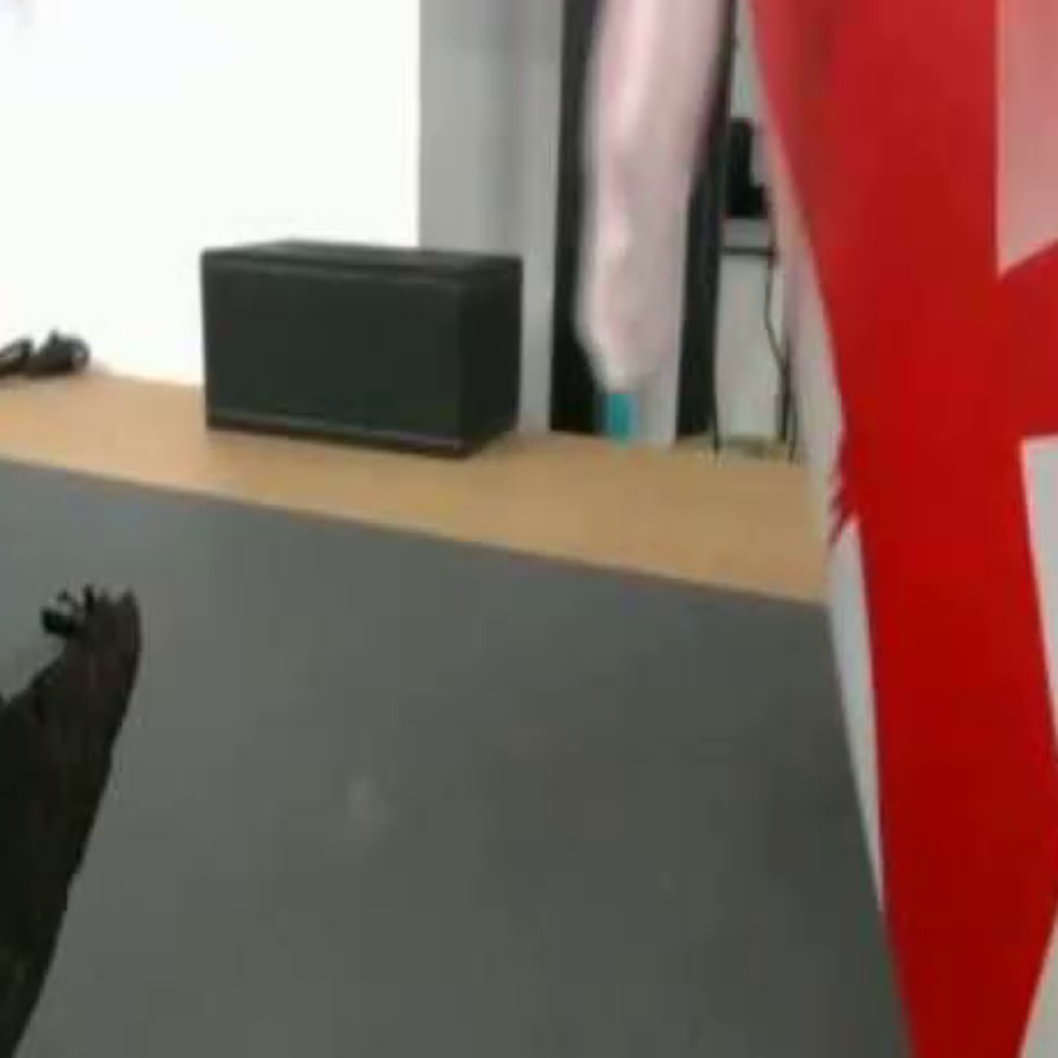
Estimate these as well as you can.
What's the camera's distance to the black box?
Approximately 0.77 m.

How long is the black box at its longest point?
Approximately 0.22 m.

